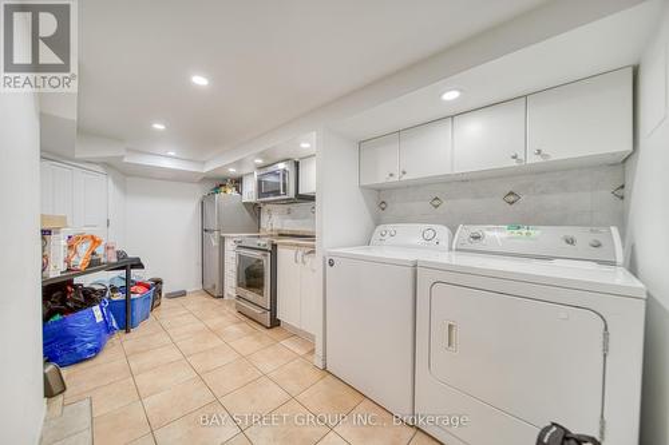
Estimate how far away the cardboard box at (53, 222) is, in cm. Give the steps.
Edges: (40, 221), (66, 221)
Physical span ~ 18.6 cm
Span in the image = 66 - 40 = 26 px
Focal length ~ 240 px
Distance = focal length * physical span / span in the image = 240 * 18.6 / 26 = 171.7 cm
